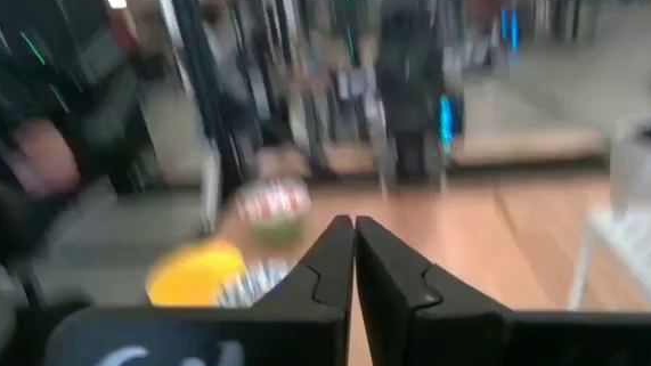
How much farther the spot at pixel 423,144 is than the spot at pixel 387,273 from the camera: 59.8 centimeters.
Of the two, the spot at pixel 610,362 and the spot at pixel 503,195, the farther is the spot at pixel 503,195.
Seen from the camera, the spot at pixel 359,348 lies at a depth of 40.2 centimeters.
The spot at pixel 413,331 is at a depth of 6.2 centimeters.
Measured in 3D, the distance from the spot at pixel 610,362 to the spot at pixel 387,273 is 4.1 centimeters.
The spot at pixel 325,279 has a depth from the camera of 6.8 centimeters.
